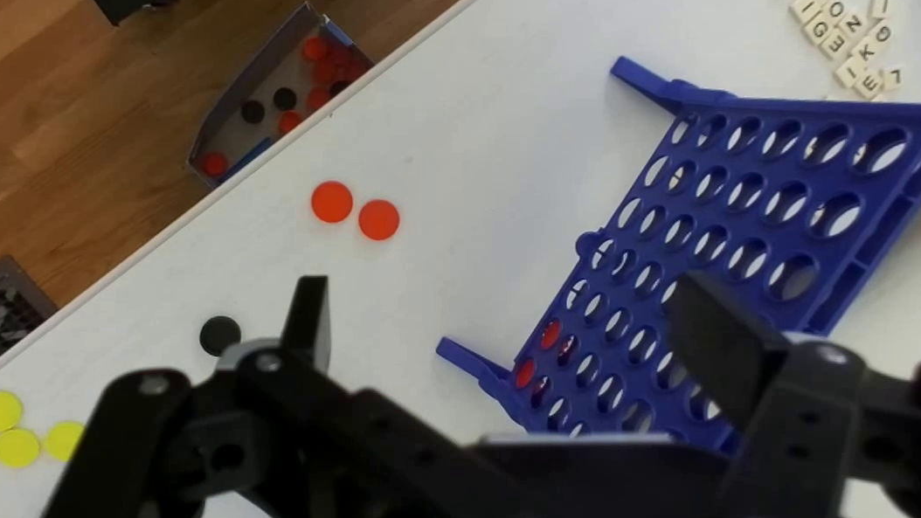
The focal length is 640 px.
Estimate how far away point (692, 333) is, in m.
0.149
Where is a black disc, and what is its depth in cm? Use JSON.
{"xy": [218, 330], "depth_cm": 50.2}
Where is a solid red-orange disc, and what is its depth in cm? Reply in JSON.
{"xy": [331, 199], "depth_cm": 49.4}
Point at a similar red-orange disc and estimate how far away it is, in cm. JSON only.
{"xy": [215, 162], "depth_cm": 87.9}
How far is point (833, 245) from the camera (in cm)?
29.4
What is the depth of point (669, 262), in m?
0.393
